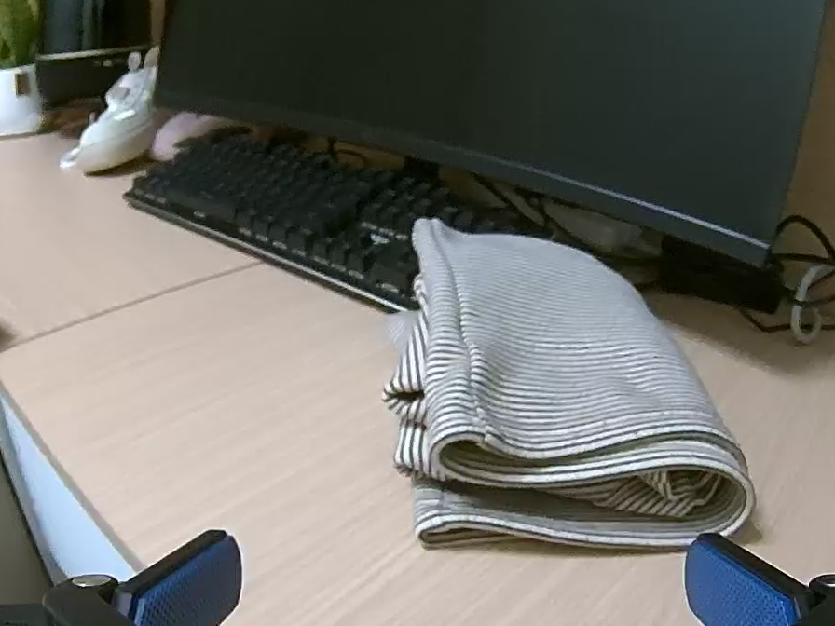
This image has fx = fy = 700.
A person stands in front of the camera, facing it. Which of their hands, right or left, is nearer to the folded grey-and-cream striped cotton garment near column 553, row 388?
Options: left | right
left
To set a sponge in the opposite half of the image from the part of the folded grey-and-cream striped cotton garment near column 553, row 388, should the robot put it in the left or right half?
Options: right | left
left
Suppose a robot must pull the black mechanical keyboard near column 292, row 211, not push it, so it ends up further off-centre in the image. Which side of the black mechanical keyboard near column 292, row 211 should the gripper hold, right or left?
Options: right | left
left
